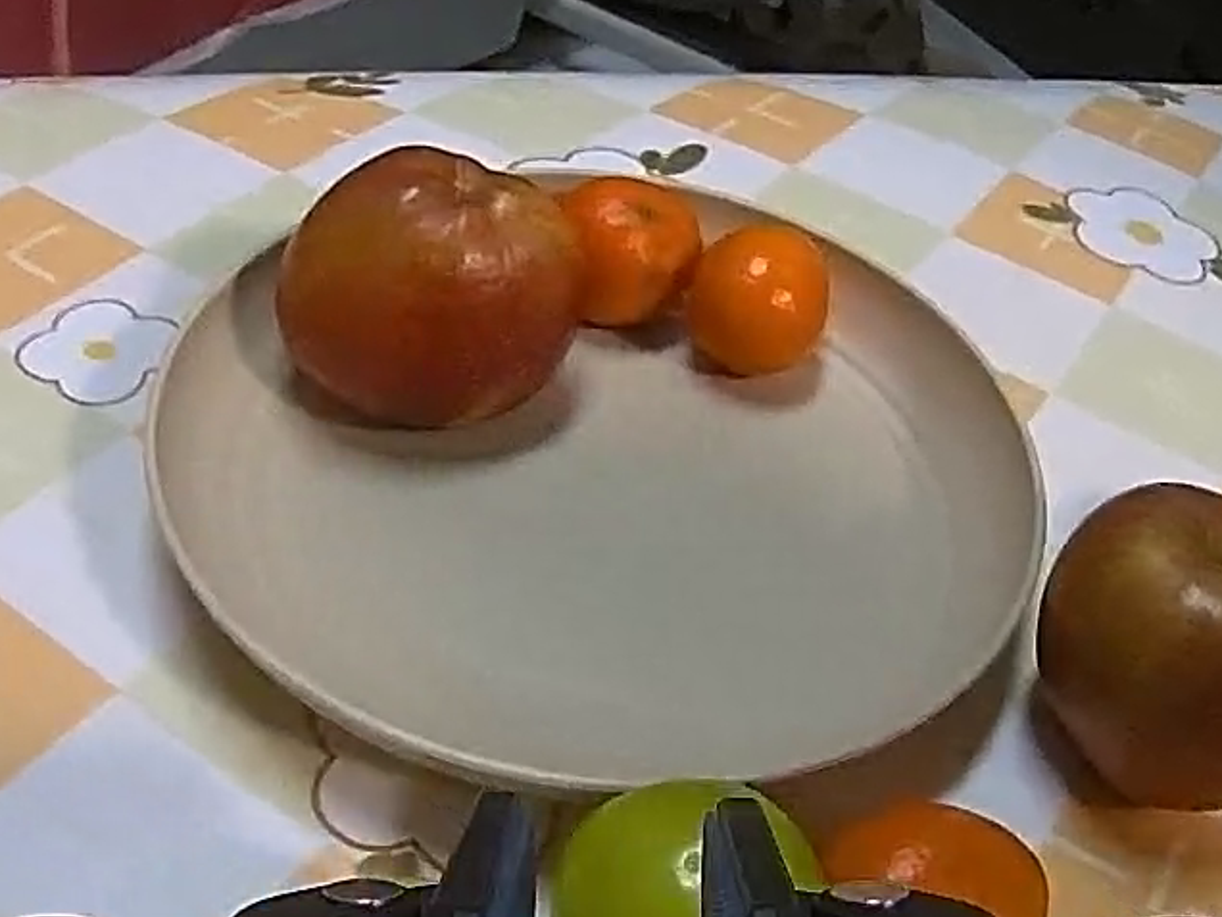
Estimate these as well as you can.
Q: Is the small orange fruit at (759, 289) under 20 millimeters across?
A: No
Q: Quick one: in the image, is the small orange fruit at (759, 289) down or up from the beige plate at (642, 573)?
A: Up
